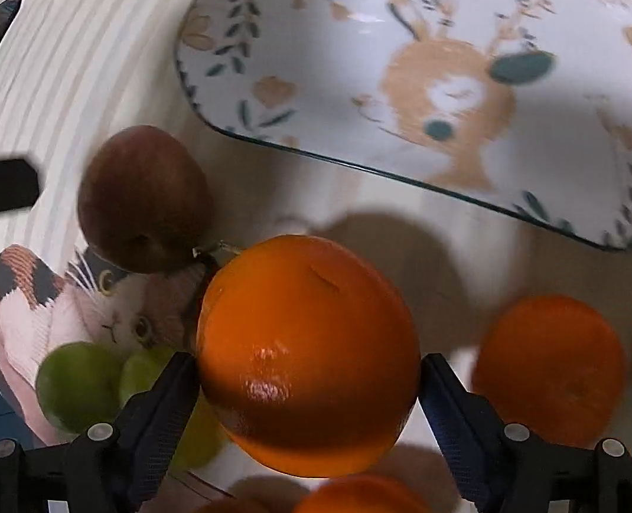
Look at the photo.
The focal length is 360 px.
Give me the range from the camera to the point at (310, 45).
In camera coordinates, the point at (310, 45) has a depth of 16.5 cm.
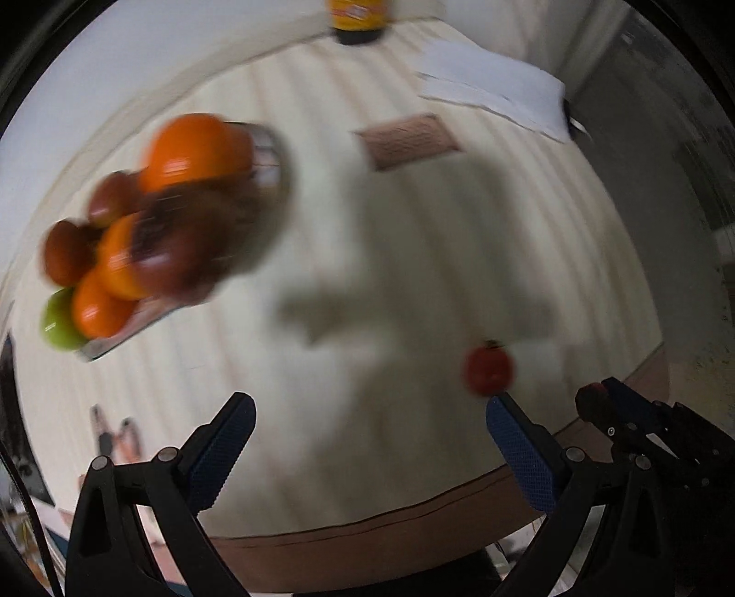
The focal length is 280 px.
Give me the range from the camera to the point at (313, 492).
In camera coordinates, the point at (313, 492) has a depth of 16.6 cm.
